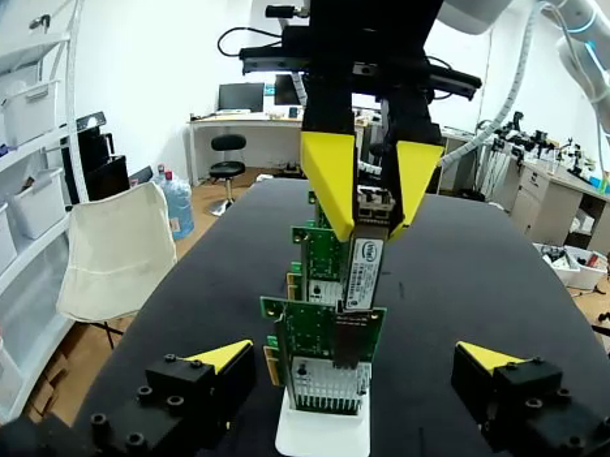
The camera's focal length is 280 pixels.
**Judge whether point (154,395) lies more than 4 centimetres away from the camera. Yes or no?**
Yes

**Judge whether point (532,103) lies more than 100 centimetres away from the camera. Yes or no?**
Yes

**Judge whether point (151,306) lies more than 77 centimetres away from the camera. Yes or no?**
No

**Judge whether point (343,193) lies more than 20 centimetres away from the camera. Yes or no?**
No

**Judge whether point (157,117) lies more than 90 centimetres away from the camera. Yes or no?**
Yes

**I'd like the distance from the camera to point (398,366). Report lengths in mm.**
251

